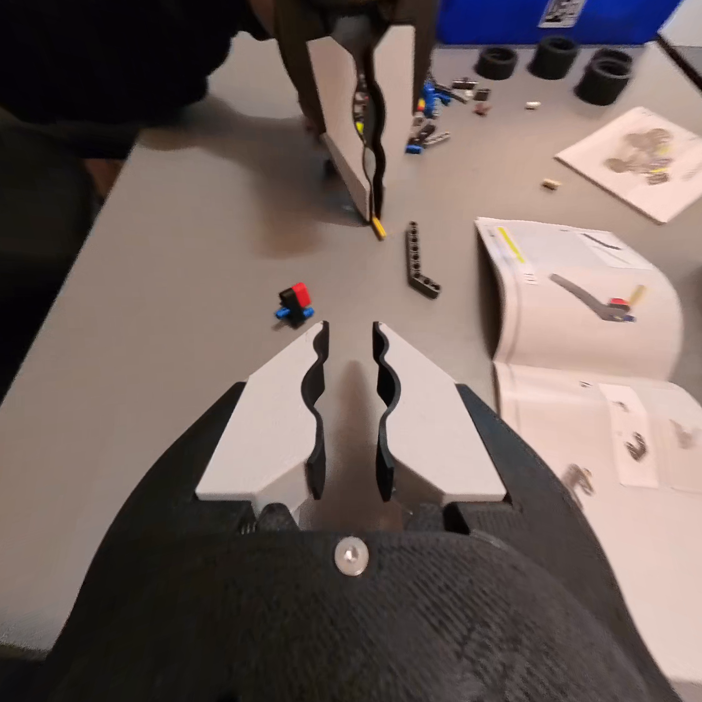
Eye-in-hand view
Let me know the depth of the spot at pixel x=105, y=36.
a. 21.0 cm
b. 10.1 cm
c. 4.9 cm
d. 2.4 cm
a. 21.0 cm
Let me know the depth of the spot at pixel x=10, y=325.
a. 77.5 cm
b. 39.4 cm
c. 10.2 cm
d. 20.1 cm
d. 20.1 cm
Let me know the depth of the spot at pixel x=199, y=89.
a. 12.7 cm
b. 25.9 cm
b. 25.9 cm
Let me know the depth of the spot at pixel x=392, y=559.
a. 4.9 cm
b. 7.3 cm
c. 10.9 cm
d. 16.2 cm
a. 4.9 cm
